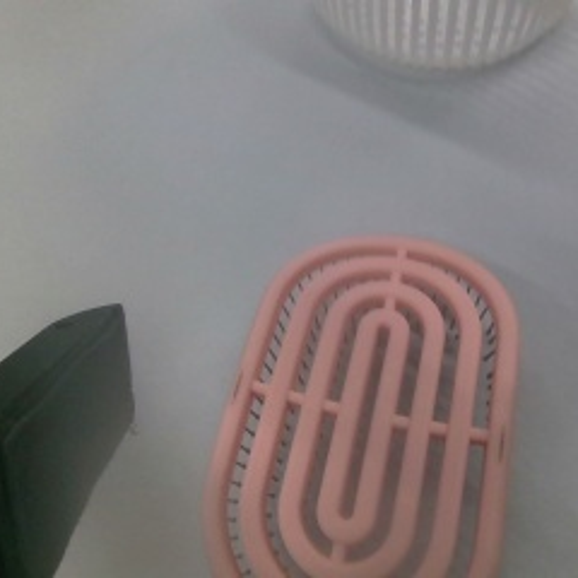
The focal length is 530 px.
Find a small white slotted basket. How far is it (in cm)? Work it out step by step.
Location: (441, 34)
Edges: (338, 34), (543, 34)
Apparent size = 543 - 338 = 205 px
Actual size ≈ 8.8 cm
Distance from the camera = focal length × actual size / apparent size = 530 × 8.8 / 205 = 22.8 cm
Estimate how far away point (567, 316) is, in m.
0.172
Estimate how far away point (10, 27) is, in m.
0.287
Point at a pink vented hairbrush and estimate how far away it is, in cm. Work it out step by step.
Location: (355, 487)
Edges: (227, 407), (511, 407)
Apparent size = 511 - 227 = 284 px
Actual size ≈ 7.2 cm
Distance from the camera = focal length × actual size / apparent size = 530 × 7.2 / 284 = 13.4 cm
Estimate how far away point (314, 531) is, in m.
0.130
